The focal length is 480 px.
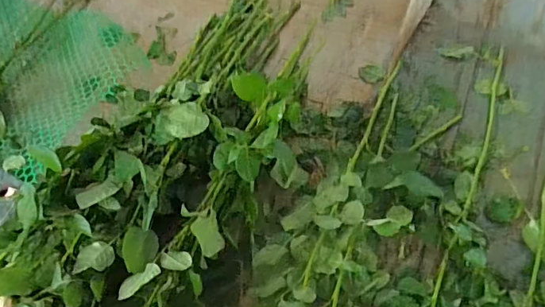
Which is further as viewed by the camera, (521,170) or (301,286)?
(521,170)

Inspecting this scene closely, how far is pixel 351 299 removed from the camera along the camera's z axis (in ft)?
1.927

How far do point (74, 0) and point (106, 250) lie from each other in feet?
1.927

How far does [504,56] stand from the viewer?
81.0cm

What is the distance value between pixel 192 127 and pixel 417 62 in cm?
40.0

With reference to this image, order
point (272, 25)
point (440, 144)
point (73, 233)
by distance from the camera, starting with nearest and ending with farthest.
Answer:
point (73, 233), point (440, 144), point (272, 25)

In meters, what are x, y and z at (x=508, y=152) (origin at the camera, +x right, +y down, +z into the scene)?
(0.328, 0.000, 0.715)

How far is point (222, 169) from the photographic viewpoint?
2.068 feet

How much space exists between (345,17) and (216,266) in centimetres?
50.3

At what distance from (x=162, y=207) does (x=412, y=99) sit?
1.377 feet

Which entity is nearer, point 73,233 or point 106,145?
point 73,233

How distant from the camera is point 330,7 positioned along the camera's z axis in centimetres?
88.0

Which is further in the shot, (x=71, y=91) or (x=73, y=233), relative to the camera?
(x=71, y=91)

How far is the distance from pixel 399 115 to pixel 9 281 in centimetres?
58.5

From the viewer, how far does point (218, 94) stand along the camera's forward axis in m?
0.737

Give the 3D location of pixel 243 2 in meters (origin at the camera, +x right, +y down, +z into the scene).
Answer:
(-0.056, -0.265, 0.860)

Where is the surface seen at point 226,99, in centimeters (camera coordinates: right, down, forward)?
(-7.4, -8.2, 74.2)

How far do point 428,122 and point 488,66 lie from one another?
0.151 m

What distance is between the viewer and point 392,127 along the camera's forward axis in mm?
742

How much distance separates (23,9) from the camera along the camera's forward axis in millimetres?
906

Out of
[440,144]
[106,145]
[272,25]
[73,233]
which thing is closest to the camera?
[73,233]

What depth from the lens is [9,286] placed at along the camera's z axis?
1.732ft

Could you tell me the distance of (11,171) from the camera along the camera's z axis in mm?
683
